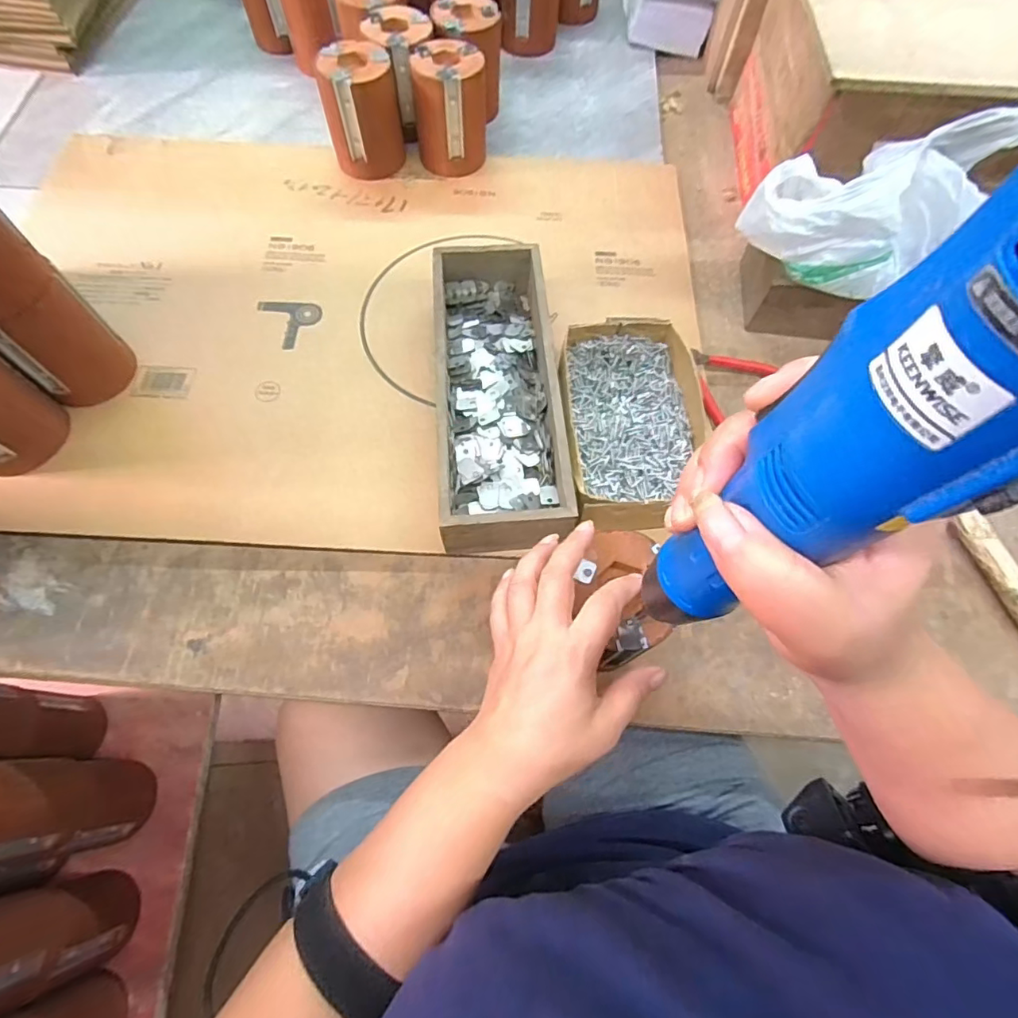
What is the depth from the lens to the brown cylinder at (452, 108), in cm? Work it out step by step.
Opposite edges: (445, 39), (455, 177)
Actual size across the view ≈ 15.6 cm
Size in the image = sqrt((455 - 445)^2 + (177 - 39)^2) = 138 px
Focal length ≈ 530 px
Distance = focal length * actual size / size in the image = 530 * 15.6 / 138 = 59.9 cm
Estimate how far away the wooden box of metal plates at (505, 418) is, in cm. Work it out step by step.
Opposite edges: (498, 245), (509, 551)
Actual size across the view ≈ 26.9 cm
Size in the image = sqrt((509 - 498)^2 + (551 - 245)^2) = 306 px
Distance = focal length * actual size / size in the image = 530 * 26.9 / 306 = 46.6 cm
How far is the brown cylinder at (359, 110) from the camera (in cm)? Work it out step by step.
Opposite edges: (347, 40), (372, 180)
Actual size across the view ≈ 15.8 cm
Size in the image = sqrt((372 - 347)^2 + (180 - 40)^2) = 142 px
Distance = focal length * actual size / size in the image = 530 * 15.8 / 142 = 59.0 cm
